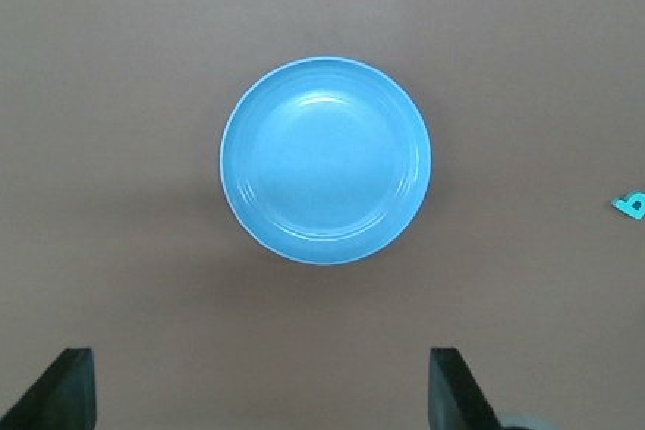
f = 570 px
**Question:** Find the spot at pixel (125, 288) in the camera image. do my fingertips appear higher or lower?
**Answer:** lower

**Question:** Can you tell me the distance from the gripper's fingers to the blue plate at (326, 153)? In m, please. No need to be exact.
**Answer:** 0.39 meters

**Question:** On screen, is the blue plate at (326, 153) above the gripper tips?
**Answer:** yes

